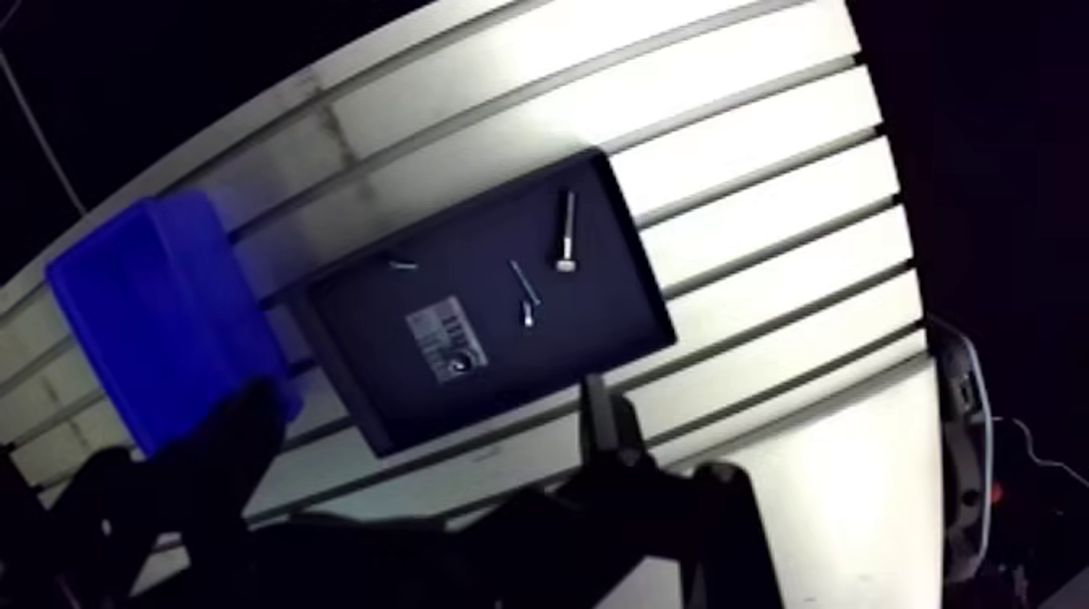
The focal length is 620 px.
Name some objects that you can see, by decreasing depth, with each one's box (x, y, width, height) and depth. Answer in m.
1. blue plastic bin: [47, 193, 254, 262], 0.384 m
2. black tray: [292, 151, 384, 304], 0.384 m
3. metal bolt: [556, 191, 21, 81], 0.361 m

